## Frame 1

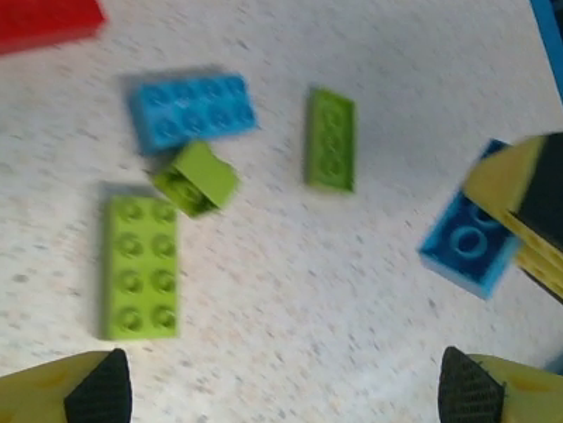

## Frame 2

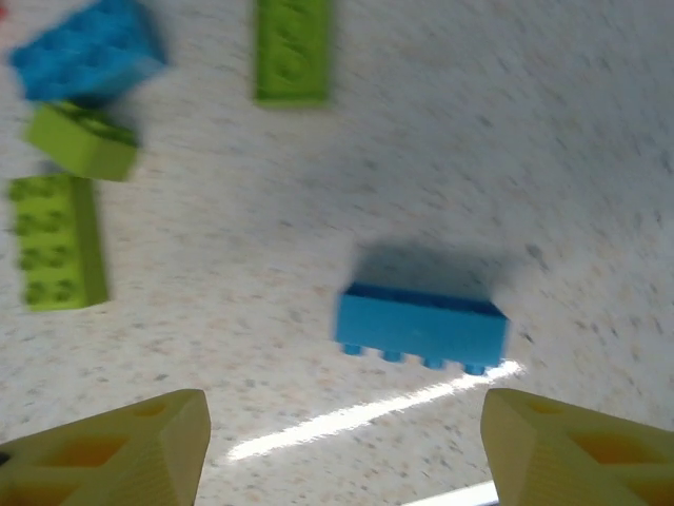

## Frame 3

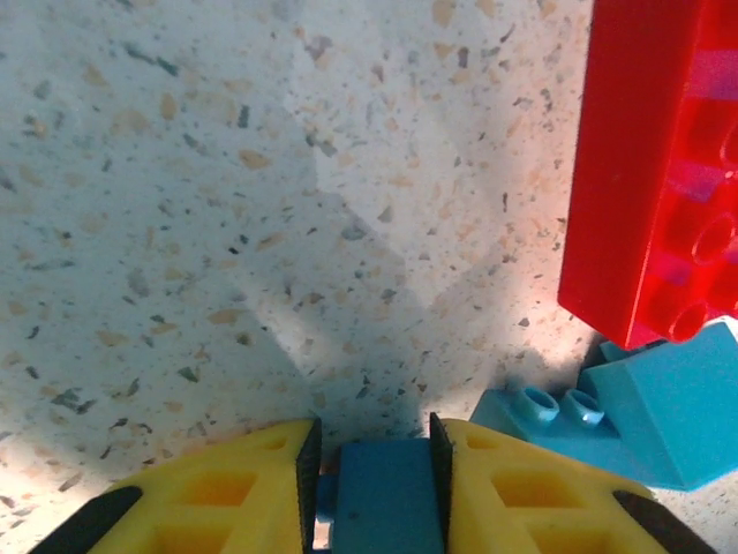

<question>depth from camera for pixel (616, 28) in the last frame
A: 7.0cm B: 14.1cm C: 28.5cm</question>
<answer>A: 7.0cm</answer>
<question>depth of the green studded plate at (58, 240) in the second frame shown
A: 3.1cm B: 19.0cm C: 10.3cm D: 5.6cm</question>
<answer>B: 19.0cm</answer>
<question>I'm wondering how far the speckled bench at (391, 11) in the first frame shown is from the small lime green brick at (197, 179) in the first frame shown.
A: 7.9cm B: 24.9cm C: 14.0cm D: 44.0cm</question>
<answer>B: 24.9cm</answer>
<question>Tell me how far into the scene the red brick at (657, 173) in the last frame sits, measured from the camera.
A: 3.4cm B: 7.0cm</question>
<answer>B: 7.0cm</answer>
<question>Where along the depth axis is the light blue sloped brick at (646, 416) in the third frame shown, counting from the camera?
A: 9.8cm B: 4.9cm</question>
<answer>A: 9.8cm</answer>
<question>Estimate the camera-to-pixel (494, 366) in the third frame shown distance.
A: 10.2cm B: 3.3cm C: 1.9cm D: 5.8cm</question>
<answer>A: 10.2cm</answer>
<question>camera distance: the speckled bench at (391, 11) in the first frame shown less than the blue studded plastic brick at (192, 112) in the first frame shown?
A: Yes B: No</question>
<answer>B: No</answer>
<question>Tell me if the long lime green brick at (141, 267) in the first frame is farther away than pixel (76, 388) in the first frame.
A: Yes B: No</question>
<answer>A: Yes</answer>
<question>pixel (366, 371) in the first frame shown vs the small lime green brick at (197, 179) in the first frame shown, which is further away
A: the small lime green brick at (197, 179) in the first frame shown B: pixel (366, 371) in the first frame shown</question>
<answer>B: pixel (366, 371) in the first frame shown</answer>
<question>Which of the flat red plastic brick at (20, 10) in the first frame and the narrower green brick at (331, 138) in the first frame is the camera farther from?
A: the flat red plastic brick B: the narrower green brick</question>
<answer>B: the narrower green brick</answer>
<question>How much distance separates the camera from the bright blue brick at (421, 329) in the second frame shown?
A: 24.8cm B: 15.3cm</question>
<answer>B: 15.3cm</answer>
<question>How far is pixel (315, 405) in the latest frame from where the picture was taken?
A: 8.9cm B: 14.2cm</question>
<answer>A: 8.9cm</answer>
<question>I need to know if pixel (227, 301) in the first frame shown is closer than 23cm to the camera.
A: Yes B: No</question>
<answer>B: No</answer>
